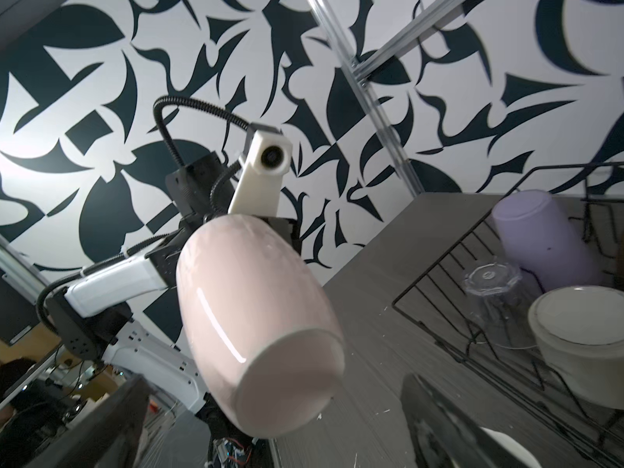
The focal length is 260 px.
The nearer to the camera, of point column 520, row 94 and point column 350, row 257, is point column 520, row 94.
The nearer to the camera, of point column 258, row 131 and point column 451, row 321, is point column 258, row 131.
The nearer to the camera, of point column 511, row 227 and point column 417, row 405, is point column 417, row 405.
The picture puts point column 201, row 137 at a depth of 693 mm.
